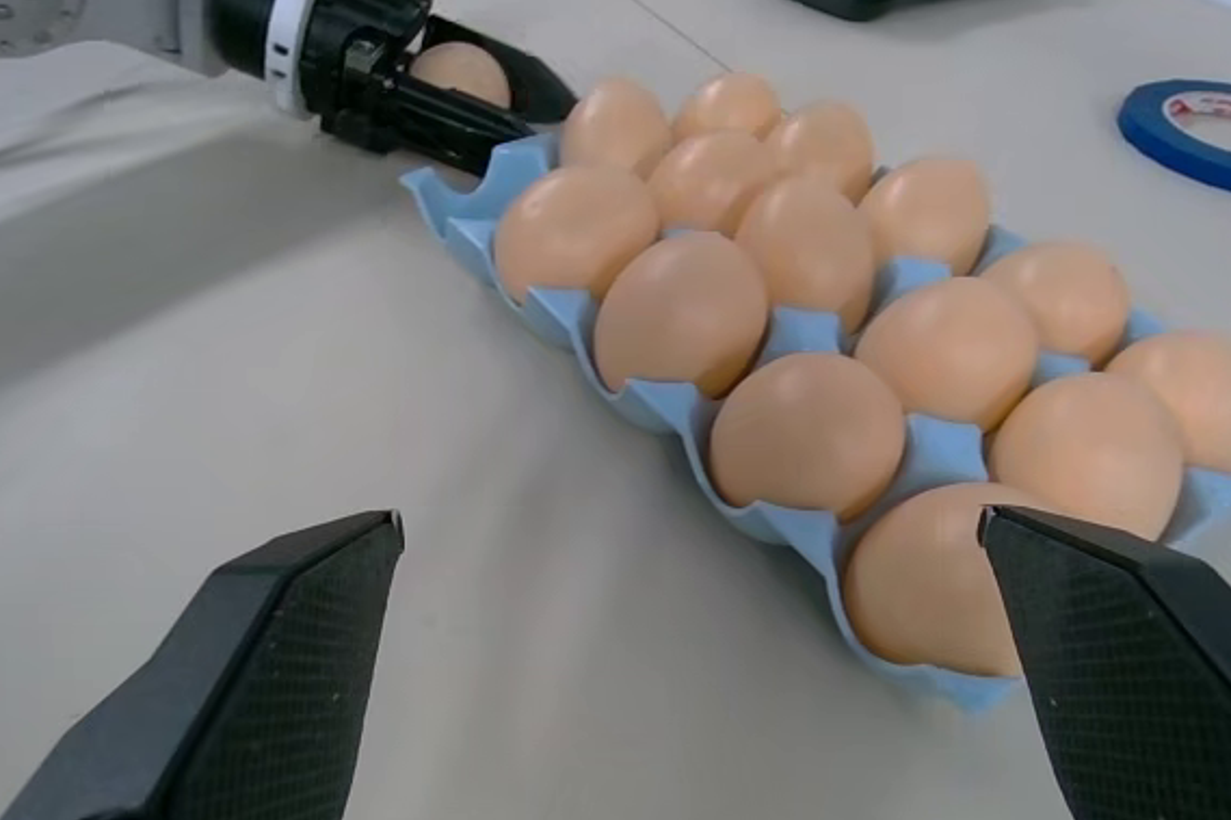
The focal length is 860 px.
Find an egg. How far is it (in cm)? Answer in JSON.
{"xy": [810, 429], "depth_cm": 18.6}
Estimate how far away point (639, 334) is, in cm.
21.4
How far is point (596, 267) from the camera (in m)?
0.235
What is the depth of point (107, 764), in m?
0.057
